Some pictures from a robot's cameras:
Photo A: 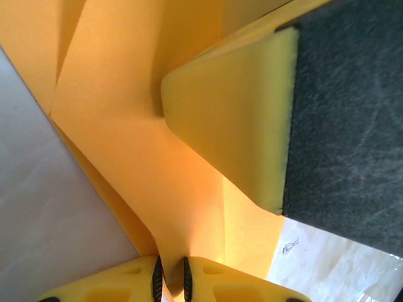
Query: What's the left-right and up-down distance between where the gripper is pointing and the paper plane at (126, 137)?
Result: Approximately 1.3 cm to the left and 4.6 cm up.
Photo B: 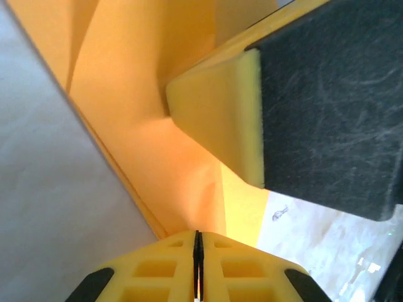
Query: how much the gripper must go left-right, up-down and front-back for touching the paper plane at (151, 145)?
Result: It needs 1.7 cm to the left, 3.6 cm up and 1.0 cm forward.
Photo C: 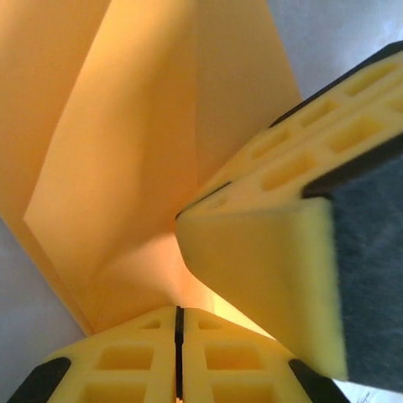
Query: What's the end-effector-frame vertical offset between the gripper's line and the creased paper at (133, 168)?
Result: Roughly 4.3 cm up.
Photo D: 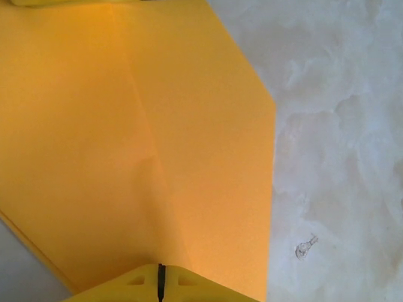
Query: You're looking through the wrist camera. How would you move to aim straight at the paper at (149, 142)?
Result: 0.4 cm to the left and 3.9 cm up to line up with the paper at (149, 142).
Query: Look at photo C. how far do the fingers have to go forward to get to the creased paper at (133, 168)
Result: 1.2 cm in the pointing direction.
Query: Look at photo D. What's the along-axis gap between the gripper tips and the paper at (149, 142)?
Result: Close to 2.3 cm.
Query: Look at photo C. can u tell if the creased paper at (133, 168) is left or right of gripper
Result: Left, as far as I can tell.
